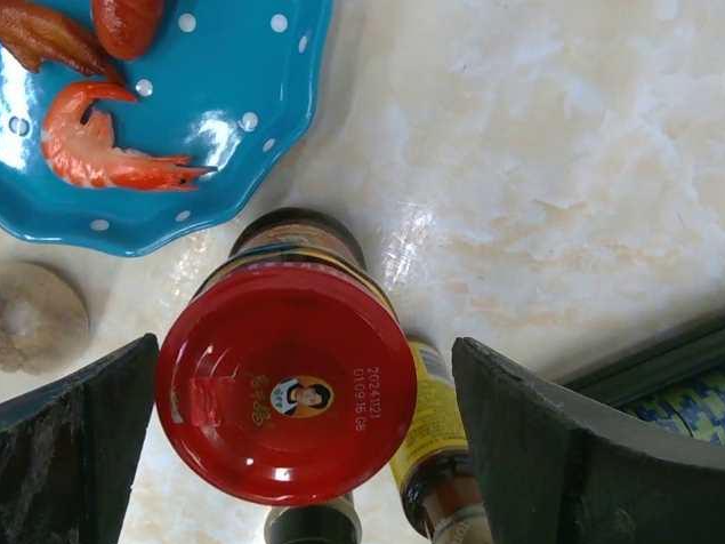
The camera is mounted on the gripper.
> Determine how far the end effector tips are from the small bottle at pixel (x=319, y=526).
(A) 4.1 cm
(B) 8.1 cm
(B)
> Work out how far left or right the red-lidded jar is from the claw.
left: 0.4 cm
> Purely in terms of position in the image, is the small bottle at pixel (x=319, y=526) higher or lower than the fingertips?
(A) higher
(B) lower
(B)
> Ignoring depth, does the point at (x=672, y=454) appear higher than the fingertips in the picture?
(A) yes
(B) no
(B)
